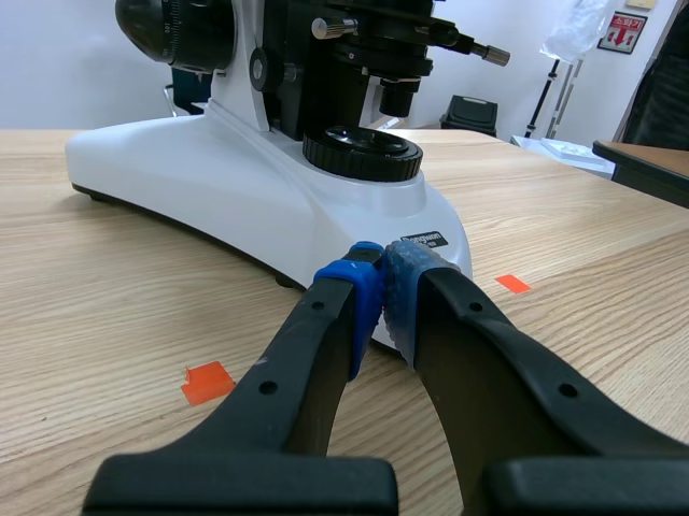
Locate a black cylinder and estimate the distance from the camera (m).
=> (396, 95), 0.220 m
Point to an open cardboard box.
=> I'd need a view that shows the open cardboard box, and this one doesn't.
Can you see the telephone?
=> nope
